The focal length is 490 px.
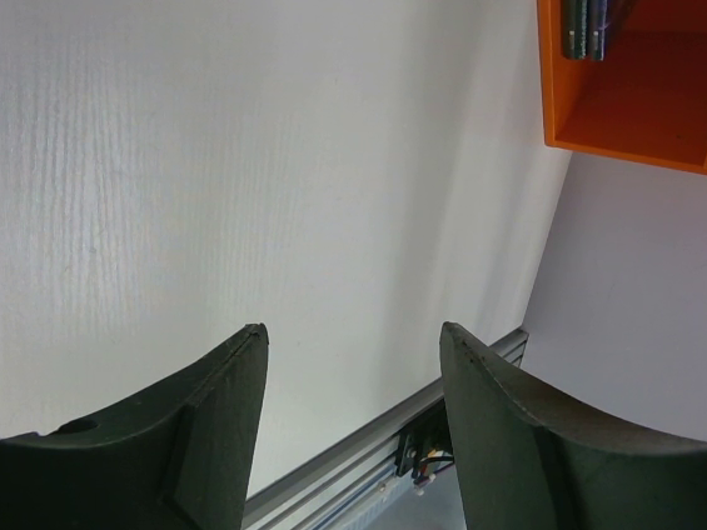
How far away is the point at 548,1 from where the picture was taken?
487 mm

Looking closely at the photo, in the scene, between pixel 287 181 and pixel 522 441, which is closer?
pixel 522 441

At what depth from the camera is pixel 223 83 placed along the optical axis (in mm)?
245

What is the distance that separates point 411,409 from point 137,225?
1.374 ft

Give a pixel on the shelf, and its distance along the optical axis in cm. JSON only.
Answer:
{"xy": [643, 98], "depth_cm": 61.4}

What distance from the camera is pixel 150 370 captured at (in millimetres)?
266

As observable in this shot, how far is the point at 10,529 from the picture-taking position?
0.04 meters

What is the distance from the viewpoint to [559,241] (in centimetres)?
80.8

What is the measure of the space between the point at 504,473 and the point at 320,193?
0.26 meters

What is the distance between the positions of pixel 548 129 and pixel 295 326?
1.459 feet

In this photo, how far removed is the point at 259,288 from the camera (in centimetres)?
31.2

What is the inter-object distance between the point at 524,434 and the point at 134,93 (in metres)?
0.21

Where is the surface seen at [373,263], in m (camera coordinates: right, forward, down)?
(0.016, 0.407, -0.001)

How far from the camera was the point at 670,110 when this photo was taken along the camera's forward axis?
0.59m

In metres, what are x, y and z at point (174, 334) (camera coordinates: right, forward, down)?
(-0.100, 0.270, 0.039)

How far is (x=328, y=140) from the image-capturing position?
318 millimetres

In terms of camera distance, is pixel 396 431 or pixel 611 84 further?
pixel 611 84

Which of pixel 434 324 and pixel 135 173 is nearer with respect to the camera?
pixel 135 173
